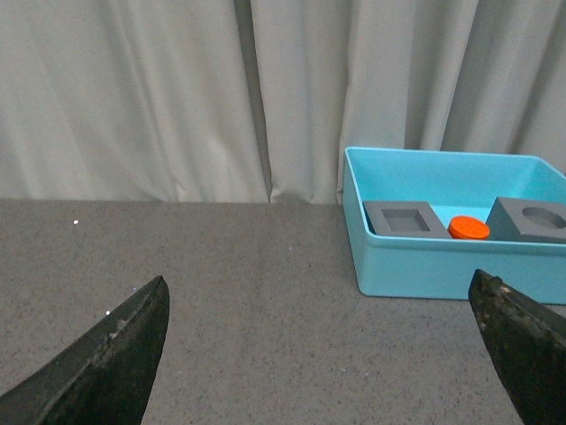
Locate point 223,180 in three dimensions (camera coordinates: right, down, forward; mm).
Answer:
(-103, -54, 618)

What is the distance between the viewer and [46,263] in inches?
19.21

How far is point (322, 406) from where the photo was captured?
0.333 meters

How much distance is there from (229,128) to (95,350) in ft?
1.703

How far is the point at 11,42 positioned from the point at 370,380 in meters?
0.624

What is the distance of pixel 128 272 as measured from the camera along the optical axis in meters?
0.479

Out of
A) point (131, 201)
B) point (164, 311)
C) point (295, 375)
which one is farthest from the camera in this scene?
point (131, 201)

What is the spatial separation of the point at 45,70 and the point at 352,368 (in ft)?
1.842

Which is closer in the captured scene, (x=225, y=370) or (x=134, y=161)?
(x=225, y=370)

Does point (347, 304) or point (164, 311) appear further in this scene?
point (347, 304)

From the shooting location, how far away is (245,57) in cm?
51.3

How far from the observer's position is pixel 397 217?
0.476m

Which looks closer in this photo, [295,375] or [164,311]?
[164,311]

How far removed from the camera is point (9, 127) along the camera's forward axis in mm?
555

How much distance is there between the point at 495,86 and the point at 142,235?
580 mm

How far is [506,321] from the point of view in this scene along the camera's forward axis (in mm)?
84

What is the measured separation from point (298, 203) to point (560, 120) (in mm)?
442

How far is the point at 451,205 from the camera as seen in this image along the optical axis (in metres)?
0.642

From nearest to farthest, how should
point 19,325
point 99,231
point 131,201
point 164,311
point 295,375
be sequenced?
point 164,311 < point 295,375 < point 19,325 < point 99,231 < point 131,201

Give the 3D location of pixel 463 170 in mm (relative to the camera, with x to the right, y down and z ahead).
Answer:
(305, -71, 608)

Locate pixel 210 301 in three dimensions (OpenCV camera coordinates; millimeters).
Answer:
(-89, 110, 439)

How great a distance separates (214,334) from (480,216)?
0.491 metres

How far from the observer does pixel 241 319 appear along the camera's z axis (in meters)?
0.417
